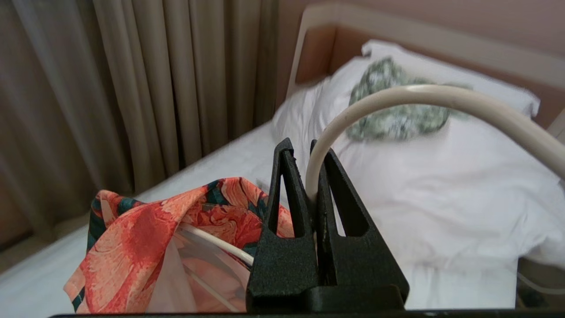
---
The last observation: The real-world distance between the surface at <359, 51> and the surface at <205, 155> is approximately 119 centimeters.
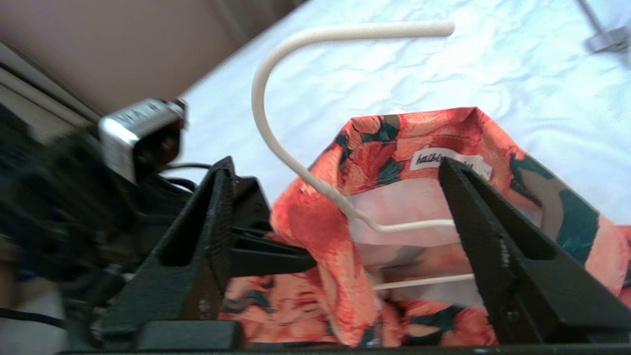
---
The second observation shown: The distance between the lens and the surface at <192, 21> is 131 centimeters.
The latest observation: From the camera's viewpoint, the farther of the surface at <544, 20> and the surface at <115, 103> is the surface at <115, 103>.
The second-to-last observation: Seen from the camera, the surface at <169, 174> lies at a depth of 180 centimeters.
